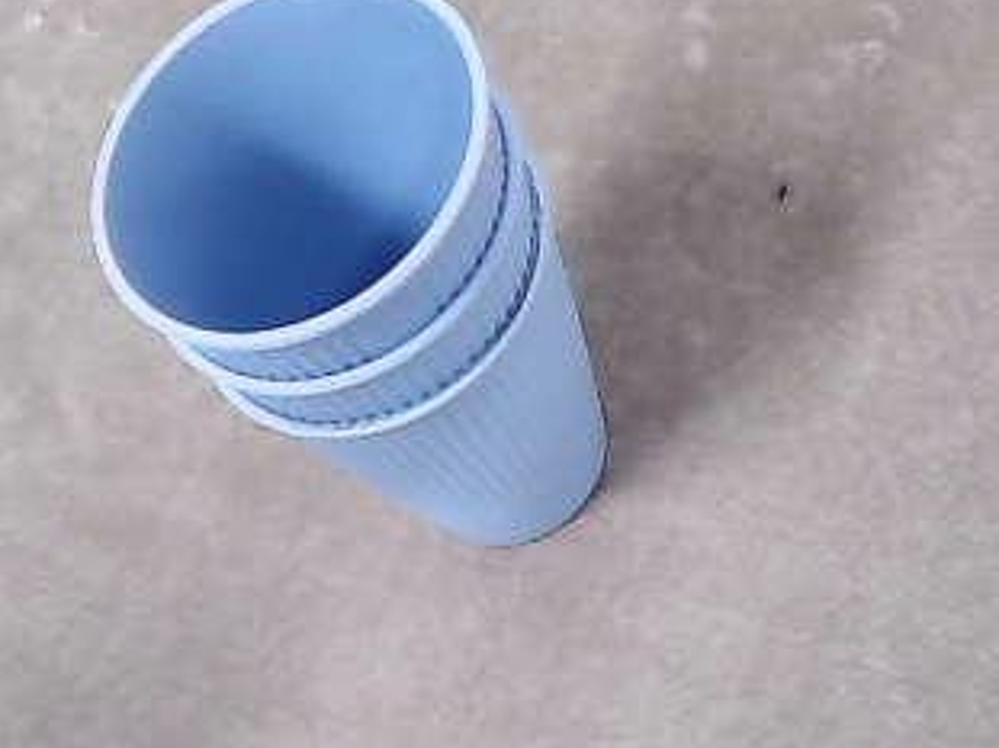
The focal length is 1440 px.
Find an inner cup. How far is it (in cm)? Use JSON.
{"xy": [287, 152], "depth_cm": 31.5}
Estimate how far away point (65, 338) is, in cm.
47.9
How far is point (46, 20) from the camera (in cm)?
53.5
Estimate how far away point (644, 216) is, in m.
0.413
